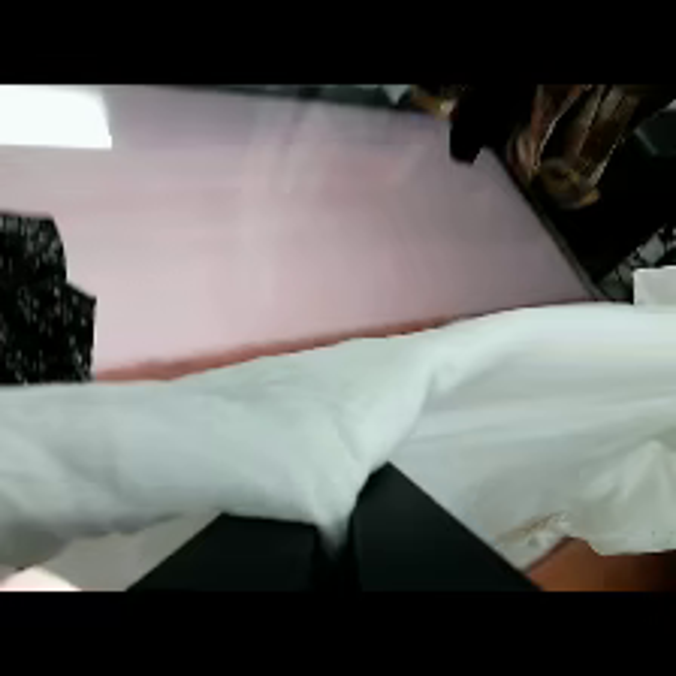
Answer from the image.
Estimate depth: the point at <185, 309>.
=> 78.8 cm.
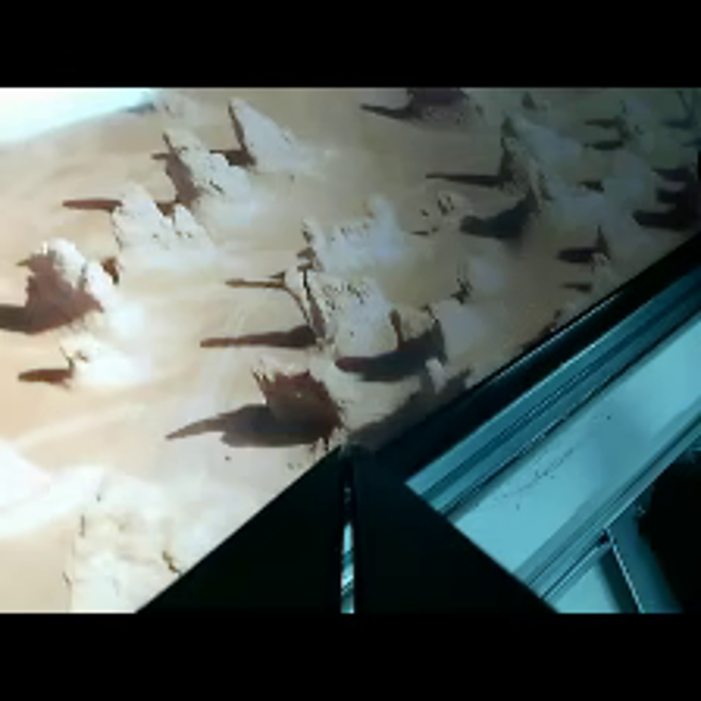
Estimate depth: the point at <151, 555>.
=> 40.3 cm.
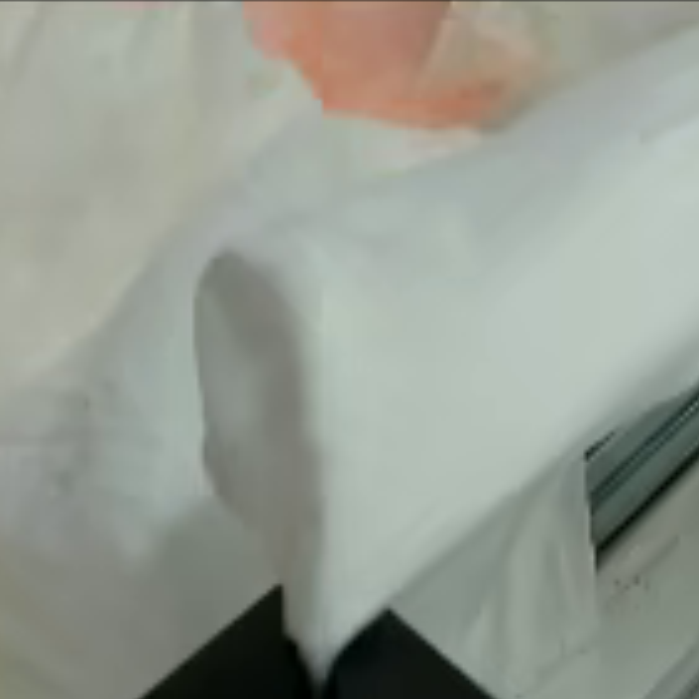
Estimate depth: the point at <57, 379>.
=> 44.5 cm.
